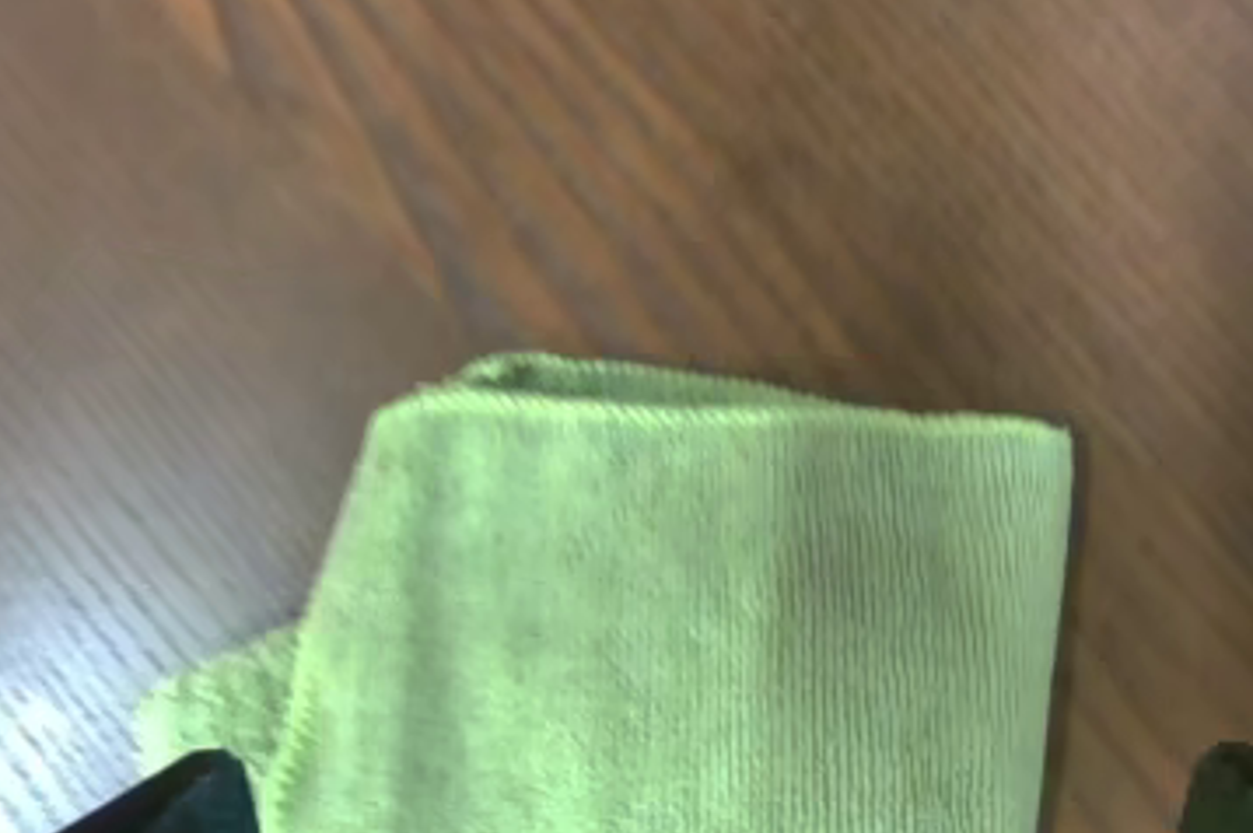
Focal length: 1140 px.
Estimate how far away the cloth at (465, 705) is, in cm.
23.2
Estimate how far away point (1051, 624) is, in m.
0.239
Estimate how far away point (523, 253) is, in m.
0.247
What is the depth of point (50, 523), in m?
0.229
